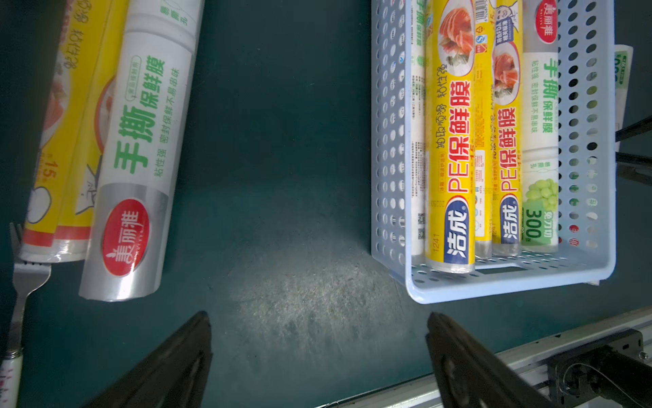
Along the gripper's forward direction, how far do the fingertips have left to the basket at x=582, y=261? (Unit: centimeters)
13.7 cm
Measure the sideways offset of the basket at x=582, y=261 from the jaws. (Unit: centimeters)
29.4 cm to the right
